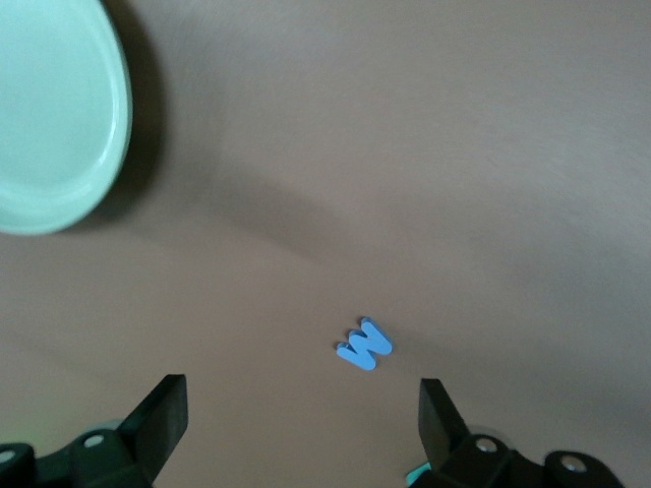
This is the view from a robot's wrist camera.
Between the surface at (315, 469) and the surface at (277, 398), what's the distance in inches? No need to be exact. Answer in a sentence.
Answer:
Measured in 3D, the distance from the surface at (315, 469) to the surface at (277, 398) is 3 inches.
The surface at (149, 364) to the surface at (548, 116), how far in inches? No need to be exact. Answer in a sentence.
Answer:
A straight line from the surface at (149, 364) to the surface at (548, 116) would be 14 inches long.
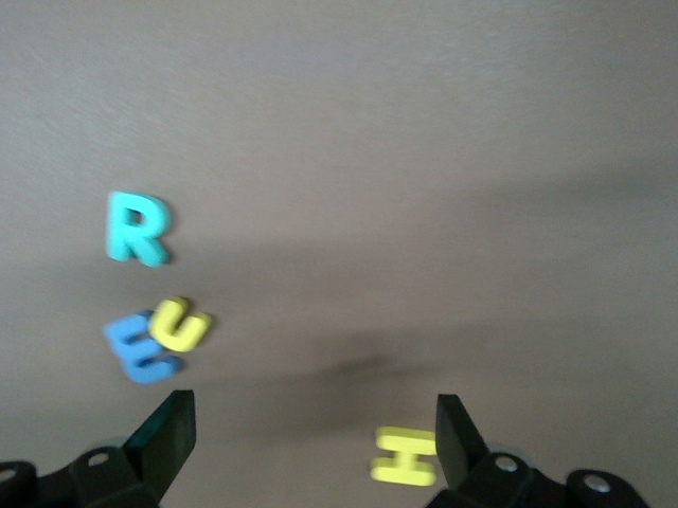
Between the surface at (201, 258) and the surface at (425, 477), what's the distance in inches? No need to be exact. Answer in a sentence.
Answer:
Measured in 3D, the distance from the surface at (201, 258) to the surface at (425, 477) is 6 inches.
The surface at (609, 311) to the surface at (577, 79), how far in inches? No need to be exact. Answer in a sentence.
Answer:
A straight line from the surface at (609, 311) to the surface at (577, 79) would be 4 inches long.
